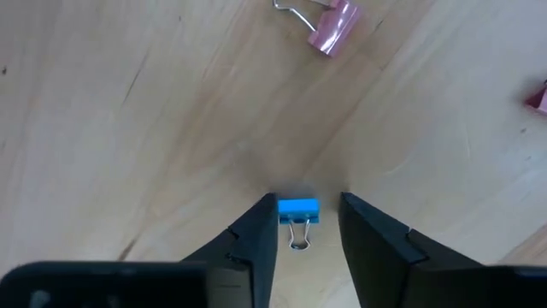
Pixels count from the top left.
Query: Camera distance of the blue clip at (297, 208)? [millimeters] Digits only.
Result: 92
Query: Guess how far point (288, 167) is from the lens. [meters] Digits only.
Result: 0.091
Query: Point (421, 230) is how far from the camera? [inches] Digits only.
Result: 3.8
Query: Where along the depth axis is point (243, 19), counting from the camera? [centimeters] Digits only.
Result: 7.4
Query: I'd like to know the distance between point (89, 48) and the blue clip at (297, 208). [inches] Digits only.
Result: 3.1
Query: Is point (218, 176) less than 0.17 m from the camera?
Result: Yes
